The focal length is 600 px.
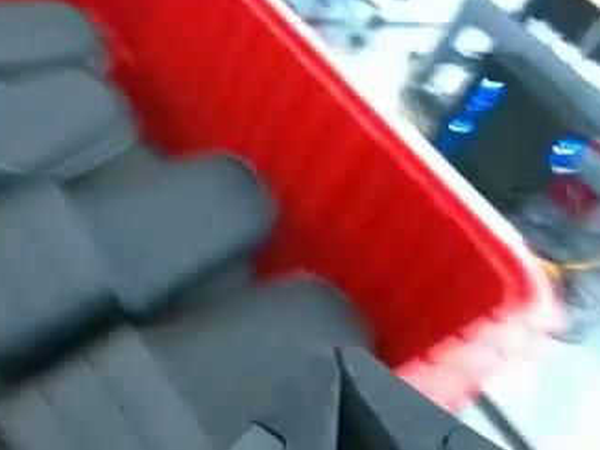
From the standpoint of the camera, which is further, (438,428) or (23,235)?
(23,235)

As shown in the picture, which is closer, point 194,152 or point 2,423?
point 2,423

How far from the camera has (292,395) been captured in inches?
3.15

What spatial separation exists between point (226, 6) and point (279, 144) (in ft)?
0.386

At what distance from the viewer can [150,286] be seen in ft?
1.125

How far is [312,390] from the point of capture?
8.2cm

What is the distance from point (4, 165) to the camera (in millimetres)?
376

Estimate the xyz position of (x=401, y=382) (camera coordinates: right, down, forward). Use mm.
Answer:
(15, 23, 86)

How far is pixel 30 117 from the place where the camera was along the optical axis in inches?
16.14

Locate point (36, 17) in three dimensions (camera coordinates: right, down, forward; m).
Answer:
(-0.214, -0.167, 0.482)

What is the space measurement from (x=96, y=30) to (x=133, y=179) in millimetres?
155

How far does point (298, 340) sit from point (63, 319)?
13.2 centimetres

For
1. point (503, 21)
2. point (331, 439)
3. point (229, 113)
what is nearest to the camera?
point (331, 439)

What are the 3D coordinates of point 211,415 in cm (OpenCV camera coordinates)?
(-4.6, 10.0, 30.2)

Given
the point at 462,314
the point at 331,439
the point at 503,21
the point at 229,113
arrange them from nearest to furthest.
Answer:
1. the point at 331,439
2. the point at 462,314
3. the point at 229,113
4. the point at 503,21

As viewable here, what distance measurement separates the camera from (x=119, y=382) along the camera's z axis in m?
0.269

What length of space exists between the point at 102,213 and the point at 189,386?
13.3cm

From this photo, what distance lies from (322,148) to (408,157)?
0.072 m

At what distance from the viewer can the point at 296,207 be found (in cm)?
44.9

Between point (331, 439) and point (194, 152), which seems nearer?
point (331, 439)

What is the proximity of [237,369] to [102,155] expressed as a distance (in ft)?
0.613

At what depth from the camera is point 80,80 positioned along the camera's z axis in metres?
0.437

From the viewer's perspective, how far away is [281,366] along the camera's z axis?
332mm
